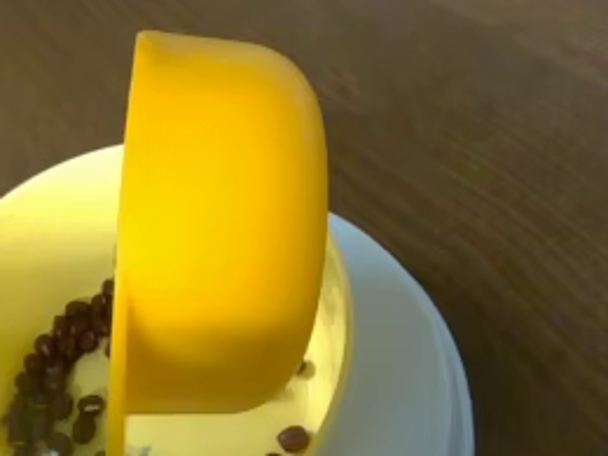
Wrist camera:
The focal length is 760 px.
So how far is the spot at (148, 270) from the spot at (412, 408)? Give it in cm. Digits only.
13
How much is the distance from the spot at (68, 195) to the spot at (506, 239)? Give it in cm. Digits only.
15
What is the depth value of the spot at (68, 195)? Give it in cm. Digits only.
21
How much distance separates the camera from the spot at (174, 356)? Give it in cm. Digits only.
10
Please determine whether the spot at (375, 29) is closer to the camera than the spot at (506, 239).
no
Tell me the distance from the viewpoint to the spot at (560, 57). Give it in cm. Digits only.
32
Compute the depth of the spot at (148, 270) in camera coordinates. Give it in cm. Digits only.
10
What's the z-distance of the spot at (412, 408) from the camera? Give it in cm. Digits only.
21
